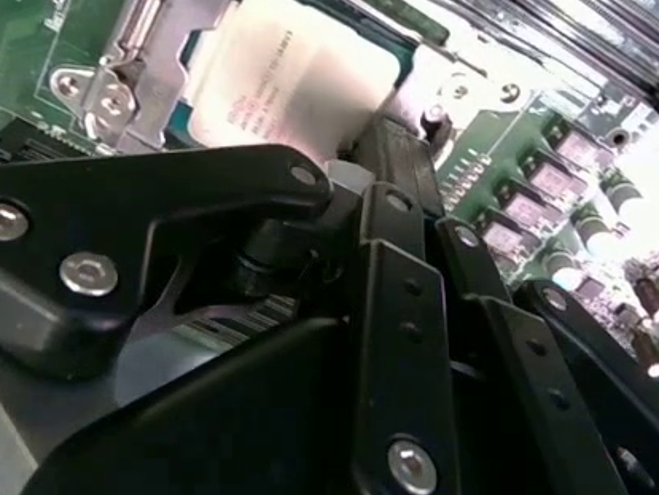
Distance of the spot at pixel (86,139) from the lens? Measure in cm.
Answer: That's 16.5 centimetres.
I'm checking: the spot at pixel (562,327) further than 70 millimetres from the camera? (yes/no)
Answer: yes
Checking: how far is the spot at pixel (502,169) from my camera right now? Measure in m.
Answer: The camera is 0.164 metres from the spot at pixel (502,169).
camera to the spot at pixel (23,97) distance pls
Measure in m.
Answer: 0.159 metres from the camera.
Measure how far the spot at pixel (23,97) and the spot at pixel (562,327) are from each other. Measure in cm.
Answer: Estimated: 13.8 centimetres.
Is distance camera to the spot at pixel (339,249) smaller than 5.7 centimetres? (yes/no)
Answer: no
